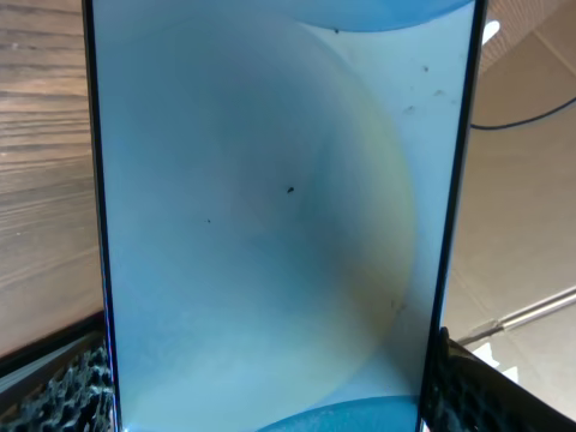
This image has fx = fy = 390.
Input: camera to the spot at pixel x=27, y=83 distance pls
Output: About 5.6 inches
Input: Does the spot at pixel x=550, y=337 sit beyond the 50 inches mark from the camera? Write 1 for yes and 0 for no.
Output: 0
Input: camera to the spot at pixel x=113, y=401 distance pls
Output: About 3.5 inches
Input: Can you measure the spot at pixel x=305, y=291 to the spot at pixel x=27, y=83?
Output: About 5.3 inches
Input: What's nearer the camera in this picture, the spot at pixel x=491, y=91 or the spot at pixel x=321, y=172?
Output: The spot at pixel x=321, y=172
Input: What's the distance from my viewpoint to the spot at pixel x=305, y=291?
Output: About 3.3 inches
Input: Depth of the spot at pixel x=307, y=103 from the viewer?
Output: About 2.9 inches
